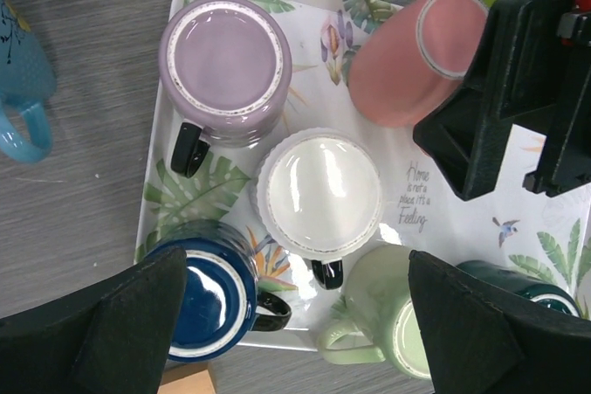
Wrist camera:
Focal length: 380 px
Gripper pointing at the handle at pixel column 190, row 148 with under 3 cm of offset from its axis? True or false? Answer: False.
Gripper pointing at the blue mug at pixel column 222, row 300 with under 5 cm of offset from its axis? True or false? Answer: False.
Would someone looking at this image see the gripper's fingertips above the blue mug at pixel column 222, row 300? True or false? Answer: True.
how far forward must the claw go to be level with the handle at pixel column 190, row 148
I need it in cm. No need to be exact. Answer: 11 cm.
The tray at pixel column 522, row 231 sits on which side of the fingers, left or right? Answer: Right.
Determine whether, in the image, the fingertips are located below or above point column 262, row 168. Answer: Below.
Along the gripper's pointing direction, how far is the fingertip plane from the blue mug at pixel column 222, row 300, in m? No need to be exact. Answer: 0.03 m.
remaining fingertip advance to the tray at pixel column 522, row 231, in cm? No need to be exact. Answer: 14 cm.
